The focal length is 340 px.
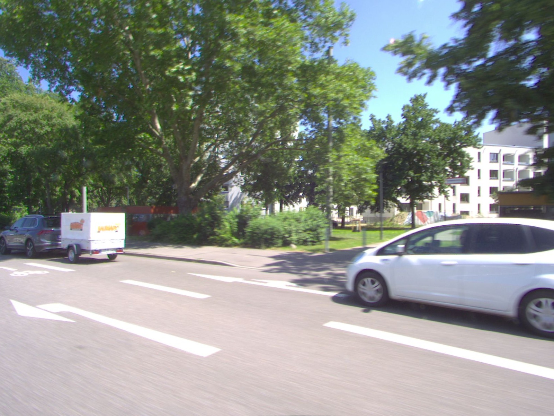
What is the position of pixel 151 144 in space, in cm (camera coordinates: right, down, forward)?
(-757, -372, 2124)

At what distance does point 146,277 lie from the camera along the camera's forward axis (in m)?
8.94

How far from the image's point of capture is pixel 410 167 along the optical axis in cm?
3413

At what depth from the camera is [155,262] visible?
11908 millimetres

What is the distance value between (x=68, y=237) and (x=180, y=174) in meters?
10.7

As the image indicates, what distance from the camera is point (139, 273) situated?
9704 millimetres

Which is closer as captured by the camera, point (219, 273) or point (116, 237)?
point (219, 273)

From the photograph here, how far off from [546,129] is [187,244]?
1520 centimetres

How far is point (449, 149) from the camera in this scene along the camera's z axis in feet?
108

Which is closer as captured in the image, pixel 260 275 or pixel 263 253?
pixel 260 275

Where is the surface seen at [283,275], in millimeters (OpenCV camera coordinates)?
(192, 1757, 9212)

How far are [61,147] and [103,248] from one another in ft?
60.9

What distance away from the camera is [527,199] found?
12.3 metres

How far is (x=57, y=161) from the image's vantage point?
87.4ft

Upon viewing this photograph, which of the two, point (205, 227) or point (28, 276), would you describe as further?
point (205, 227)

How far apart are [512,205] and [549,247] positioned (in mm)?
9944

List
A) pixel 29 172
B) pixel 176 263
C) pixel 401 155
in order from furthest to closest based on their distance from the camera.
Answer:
1. pixel 401 155
2. pixel 29 172
3. pixel 176 263

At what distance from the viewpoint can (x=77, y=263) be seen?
11642mm

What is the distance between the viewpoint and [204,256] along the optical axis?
41.9 feet

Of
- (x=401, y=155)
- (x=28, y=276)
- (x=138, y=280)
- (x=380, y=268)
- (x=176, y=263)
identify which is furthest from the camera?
(x=401, y=155)

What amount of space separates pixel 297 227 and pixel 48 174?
2279 cm

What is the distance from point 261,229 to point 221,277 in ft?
20.6

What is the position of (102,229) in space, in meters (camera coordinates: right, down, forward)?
(-5.79, 0.69, 11.72)
